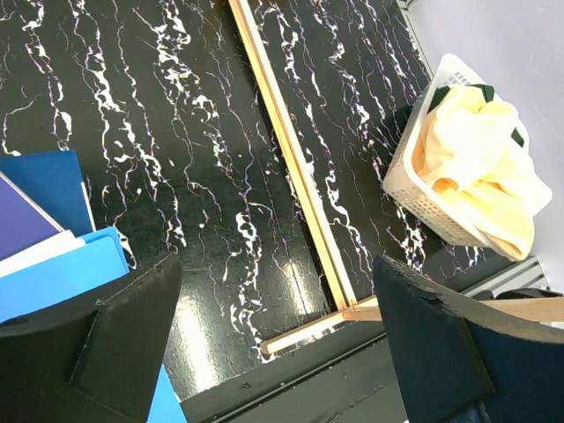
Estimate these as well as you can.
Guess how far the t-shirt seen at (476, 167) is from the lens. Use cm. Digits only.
54.9
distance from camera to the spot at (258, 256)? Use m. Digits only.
0.483
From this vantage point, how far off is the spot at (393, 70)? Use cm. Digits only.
75.3
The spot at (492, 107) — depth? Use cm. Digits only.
58.1
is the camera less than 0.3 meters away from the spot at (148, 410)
Yes
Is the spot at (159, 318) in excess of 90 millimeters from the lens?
Yes
